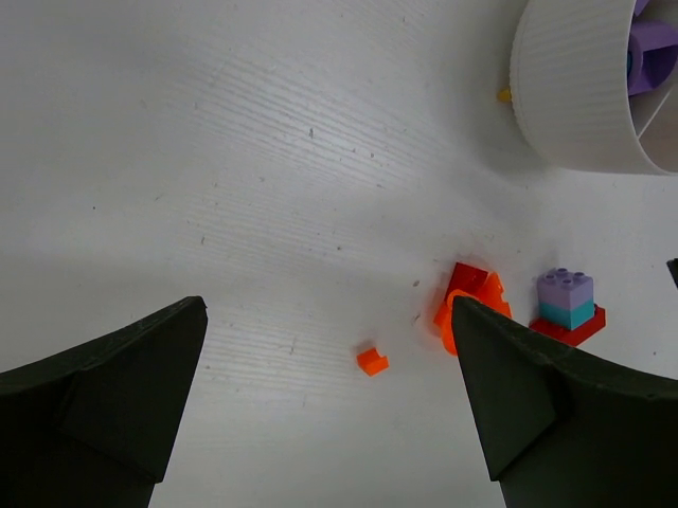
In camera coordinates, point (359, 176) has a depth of 0.264 m.
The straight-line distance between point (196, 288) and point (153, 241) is 0.034 m.
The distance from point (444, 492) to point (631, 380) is 0.355 m.
